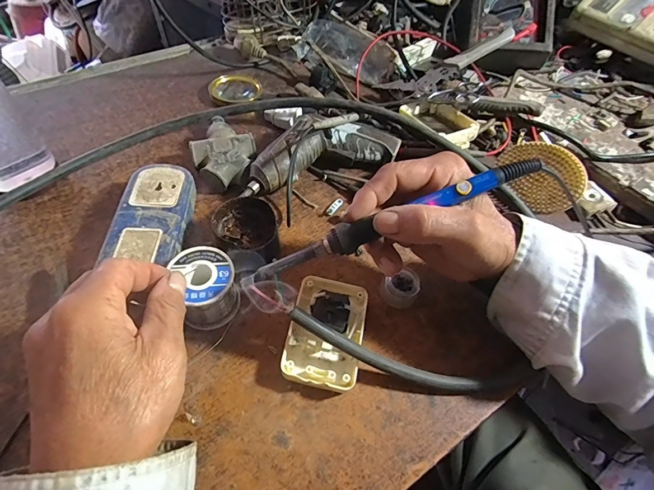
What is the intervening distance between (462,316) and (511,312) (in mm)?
63

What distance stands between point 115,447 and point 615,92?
681mm

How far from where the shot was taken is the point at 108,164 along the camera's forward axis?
0.40 meters

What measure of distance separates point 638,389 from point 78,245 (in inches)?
19.24

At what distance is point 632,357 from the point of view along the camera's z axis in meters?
0.27

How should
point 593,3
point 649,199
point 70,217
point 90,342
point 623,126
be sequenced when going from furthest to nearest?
point 593,3, point 623,126, point 649,199, point 70,217, point 90,342

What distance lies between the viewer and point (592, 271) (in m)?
0.26

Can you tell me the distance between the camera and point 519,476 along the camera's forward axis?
0.49 metres

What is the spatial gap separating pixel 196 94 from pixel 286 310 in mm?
355

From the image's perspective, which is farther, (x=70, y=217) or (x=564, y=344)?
(x=70, y=217)

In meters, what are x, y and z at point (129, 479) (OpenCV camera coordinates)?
(-0.089, 0.105, 0.161)

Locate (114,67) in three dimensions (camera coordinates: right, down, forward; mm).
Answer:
(-309, -258, 523)

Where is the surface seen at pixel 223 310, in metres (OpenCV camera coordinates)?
(-0.088, 0.056, 0.305)

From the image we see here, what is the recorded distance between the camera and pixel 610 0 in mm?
528

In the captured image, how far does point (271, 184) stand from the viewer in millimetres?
368

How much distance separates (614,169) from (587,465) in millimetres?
935

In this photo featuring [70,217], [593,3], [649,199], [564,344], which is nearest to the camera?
[564,344]

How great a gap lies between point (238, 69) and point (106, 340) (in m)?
0.45

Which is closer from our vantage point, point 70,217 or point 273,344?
point 273,344

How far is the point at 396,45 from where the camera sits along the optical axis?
1.653 ft

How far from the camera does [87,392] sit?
170mm

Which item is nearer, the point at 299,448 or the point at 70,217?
the point at 299,448

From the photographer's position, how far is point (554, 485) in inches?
19.02
